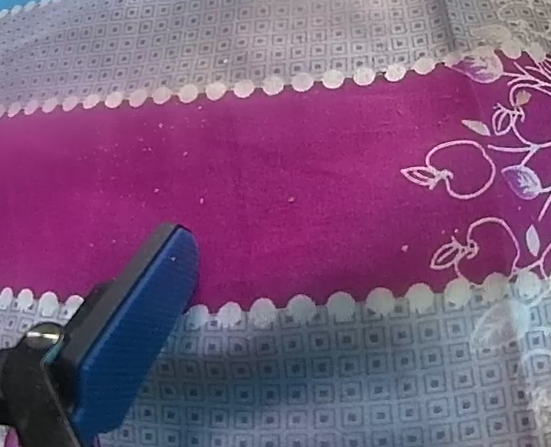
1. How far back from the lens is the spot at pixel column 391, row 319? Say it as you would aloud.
Twelve centimetres
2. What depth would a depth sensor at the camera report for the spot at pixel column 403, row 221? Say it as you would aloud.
Twelve centimetres
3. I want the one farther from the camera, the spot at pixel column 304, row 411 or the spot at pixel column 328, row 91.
The spot at pixel column 328, row 91
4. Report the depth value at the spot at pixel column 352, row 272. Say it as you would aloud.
Twelve centimetres
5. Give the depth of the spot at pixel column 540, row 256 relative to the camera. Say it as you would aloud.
Eleven centimetres
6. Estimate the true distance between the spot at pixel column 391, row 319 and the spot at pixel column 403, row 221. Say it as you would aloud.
Three centimetres
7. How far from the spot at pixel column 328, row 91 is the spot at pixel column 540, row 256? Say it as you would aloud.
Eight centimetres
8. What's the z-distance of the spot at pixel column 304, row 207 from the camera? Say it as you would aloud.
Thirteen centimetres
